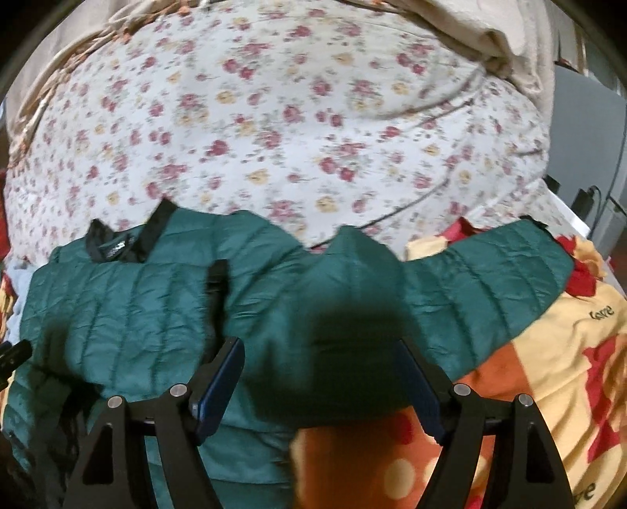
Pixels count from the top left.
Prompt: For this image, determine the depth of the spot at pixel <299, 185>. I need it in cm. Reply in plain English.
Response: Looking through the camera, the spot at pixel <299, 185> is about 30.1 cm away.

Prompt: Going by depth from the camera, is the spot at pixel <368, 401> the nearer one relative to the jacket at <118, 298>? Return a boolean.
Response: true

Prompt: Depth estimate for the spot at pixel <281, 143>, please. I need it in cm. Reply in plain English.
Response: The spot at pixel <281, 143> has a depth from the camera of 29.9 cm.

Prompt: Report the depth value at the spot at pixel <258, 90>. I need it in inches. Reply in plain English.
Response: Along the camera's viewing axis, the spot at pixel <258, 90> is 10.3 in out.

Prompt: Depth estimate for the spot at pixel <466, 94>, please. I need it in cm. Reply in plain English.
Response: From the lens, the spot at pixel <466, 94> is about 26.7 cm away.

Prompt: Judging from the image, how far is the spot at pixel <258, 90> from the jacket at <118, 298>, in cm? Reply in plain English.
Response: Measured point to point, the spot at pixel <258, 90> and the jacket at <118, 298> are 32.5 cm apart.

